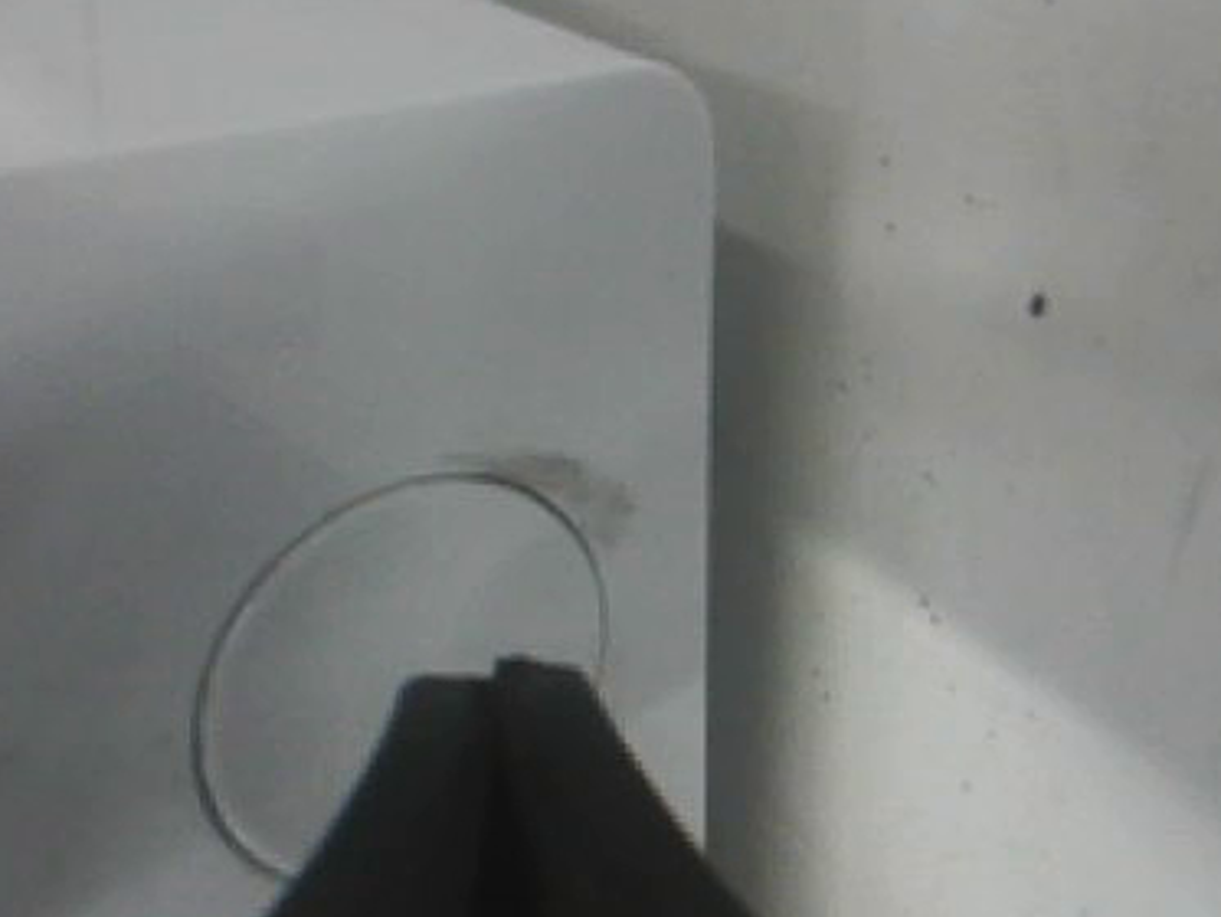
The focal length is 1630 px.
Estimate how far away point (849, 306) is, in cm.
14.3
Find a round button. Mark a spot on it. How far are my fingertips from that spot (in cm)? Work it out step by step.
Where the fingertips would meet: pixel (487, 790), depth: about 12.0 cm
Round button: pixel (453, 574), depth: about 12.5 cm
Ahead = object depth - fingertip depth = 12.5 - 12.0 = 0.5 cm
Right of the fingertips: about -0.3 cm
Down from the fingertips: about -1.5 cm
Distance = sqrt(ahead^2 + right^2 + down^2) = sqrt(0.5^2 + (-0.3)^2 + (-1.5)^2) = 1.6 cm
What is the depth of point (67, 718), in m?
0.11
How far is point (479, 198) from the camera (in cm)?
11.7
